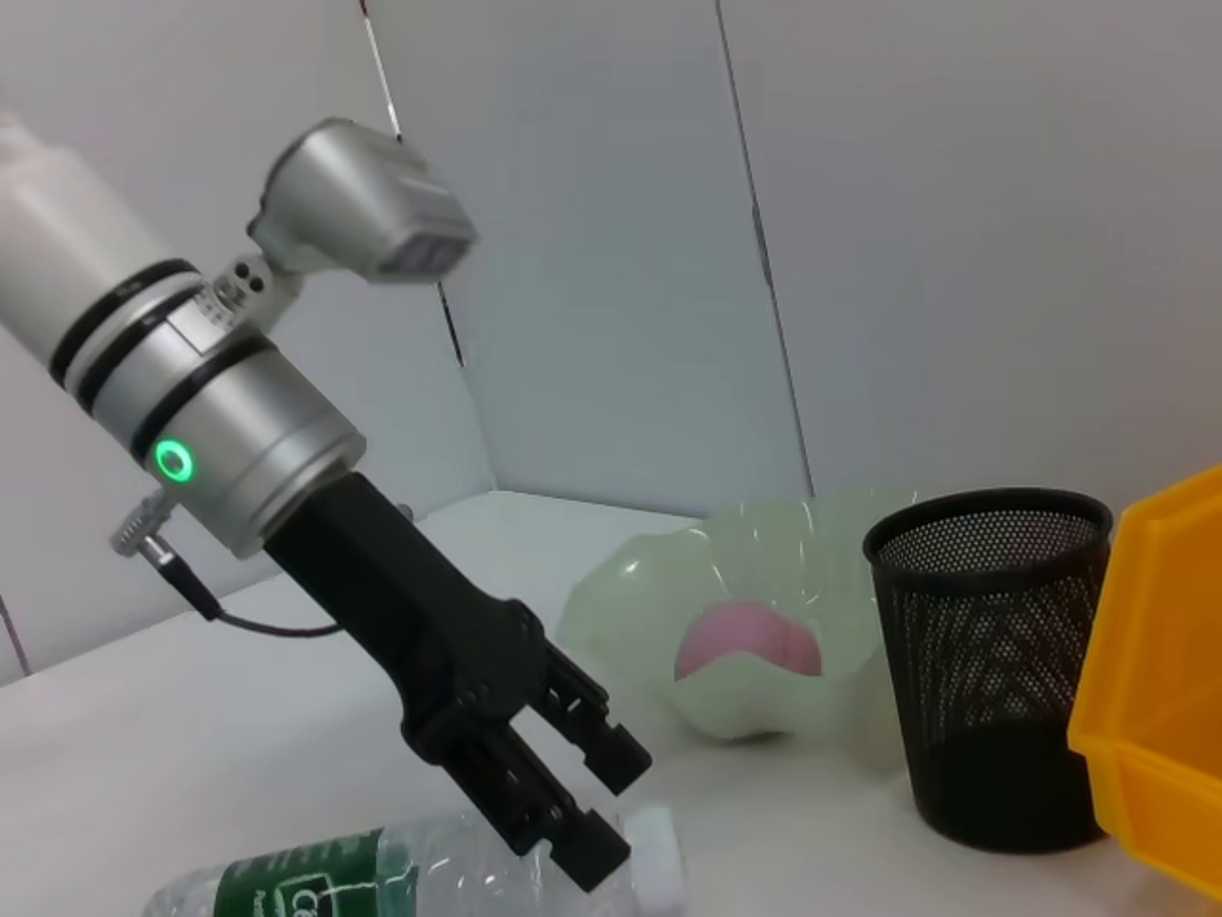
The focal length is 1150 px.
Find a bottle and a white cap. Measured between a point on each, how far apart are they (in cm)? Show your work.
Bottle: at (443, 868), depth ≈ 38.4 cm
White cap: at (655, 864), depth ≈ 38.8 cm
Offset in the image plane ≈ 7.0 cm
Depth offset = 38.8 − 38.4 = 0.4 cm
Straight-line distance = √(offset in the image plane² + depth offset²) = √(7.0² + 0.4²) = 7.0 cm
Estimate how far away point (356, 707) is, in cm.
65.5
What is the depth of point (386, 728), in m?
0.616
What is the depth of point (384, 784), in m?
0.556
